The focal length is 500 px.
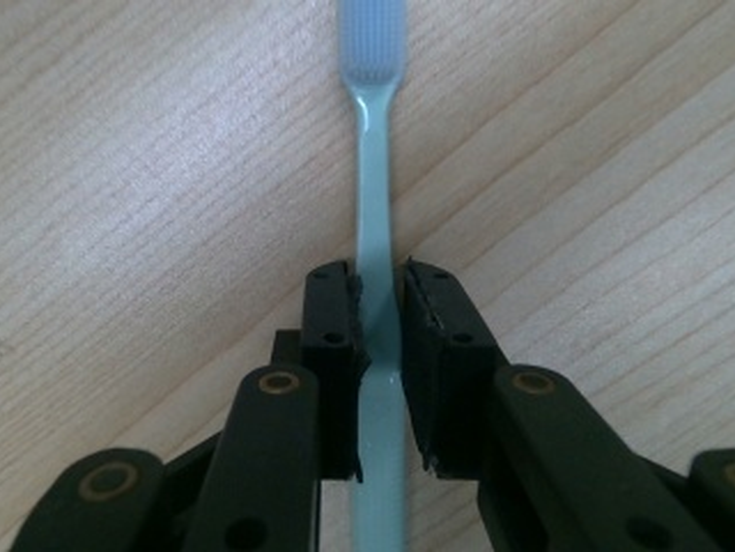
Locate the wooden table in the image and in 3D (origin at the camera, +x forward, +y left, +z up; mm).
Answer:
[67, 173], at (101, 64, 22)

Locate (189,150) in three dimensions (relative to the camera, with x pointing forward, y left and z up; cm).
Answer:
(10.1, 3.7, 2.6)

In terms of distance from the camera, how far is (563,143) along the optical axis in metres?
0.10

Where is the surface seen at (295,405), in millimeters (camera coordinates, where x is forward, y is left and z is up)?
(65, 10, -17)

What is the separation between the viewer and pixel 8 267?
0.10 meters

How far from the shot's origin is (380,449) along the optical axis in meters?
0.10

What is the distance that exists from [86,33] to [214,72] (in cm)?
2.7

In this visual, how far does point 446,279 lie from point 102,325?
0.08 m

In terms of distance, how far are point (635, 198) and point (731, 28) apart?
0.04 metres

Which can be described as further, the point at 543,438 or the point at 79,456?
the point at 79,456

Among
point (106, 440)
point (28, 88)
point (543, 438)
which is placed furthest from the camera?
point (106, 440)

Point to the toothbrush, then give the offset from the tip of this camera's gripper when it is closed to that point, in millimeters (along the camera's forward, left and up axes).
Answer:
(373, 173), offset (-11, -1, 29)

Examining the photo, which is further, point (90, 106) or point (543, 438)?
point (90, 106)

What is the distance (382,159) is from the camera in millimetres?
103

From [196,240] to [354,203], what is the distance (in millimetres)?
35

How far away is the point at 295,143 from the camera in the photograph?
10.2 cm

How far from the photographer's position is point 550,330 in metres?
0.12

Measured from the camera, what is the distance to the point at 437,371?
0.07m

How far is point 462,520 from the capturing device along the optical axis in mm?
127
